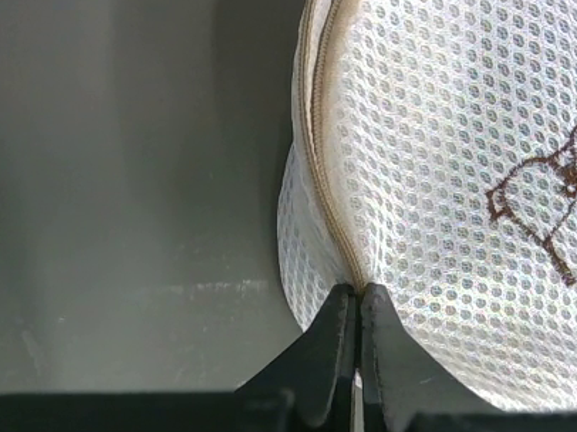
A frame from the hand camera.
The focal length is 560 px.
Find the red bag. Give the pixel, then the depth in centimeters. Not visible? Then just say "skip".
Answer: skip
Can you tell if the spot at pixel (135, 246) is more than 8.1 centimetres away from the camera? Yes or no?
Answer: Yes
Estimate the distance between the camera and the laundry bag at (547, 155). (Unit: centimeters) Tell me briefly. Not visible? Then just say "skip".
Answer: About 16.1 centimetres from the camera.
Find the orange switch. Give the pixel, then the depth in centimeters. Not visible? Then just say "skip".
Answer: skip
